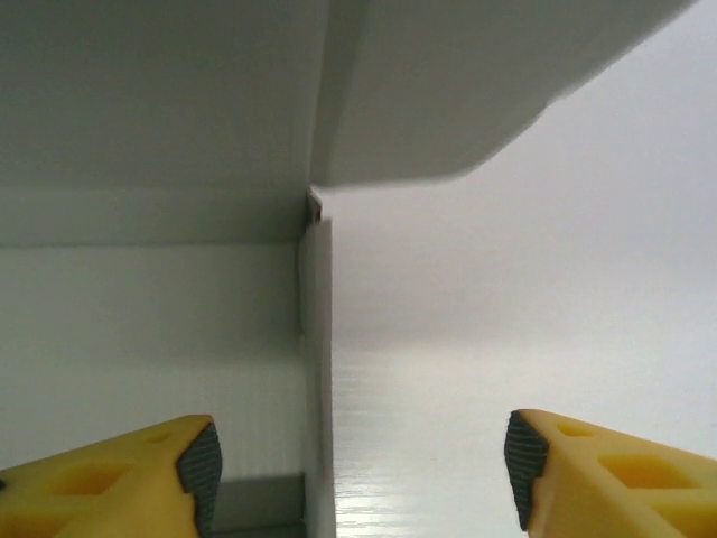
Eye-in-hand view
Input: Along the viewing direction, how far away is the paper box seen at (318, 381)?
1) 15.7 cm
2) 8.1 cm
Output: 1)
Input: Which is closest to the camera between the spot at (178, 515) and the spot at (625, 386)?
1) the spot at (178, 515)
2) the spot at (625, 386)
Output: 1)
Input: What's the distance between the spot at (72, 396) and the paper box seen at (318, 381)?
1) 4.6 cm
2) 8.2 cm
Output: 2)
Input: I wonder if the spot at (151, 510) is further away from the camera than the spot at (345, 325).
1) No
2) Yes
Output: 1)
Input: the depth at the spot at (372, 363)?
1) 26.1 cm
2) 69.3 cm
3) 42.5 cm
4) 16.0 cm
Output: 4)
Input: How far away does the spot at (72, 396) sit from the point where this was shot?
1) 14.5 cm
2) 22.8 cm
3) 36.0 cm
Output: 1)
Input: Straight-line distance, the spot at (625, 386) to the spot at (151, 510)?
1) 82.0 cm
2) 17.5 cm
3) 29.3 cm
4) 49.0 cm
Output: 2)
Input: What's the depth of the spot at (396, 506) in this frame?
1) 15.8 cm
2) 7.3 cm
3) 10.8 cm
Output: 1)
